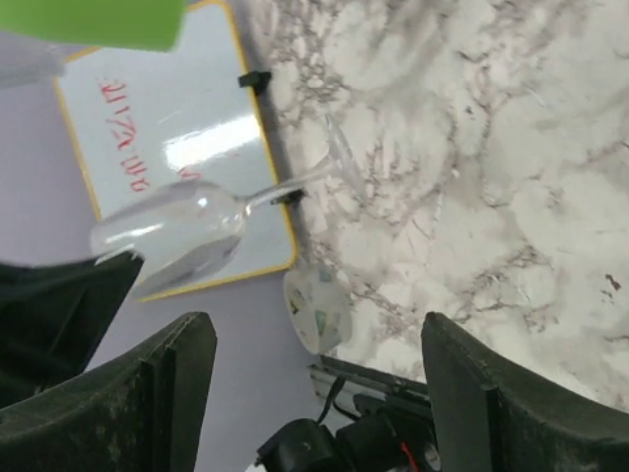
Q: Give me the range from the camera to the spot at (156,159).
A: 70.4 cm
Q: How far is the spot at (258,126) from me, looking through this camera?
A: 65.8 cm
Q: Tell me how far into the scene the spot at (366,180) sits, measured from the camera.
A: 48.5 cm
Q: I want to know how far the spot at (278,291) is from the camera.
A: 84.6 cm
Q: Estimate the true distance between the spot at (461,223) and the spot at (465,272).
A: 3.8 cm
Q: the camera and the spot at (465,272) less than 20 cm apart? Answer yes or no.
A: no
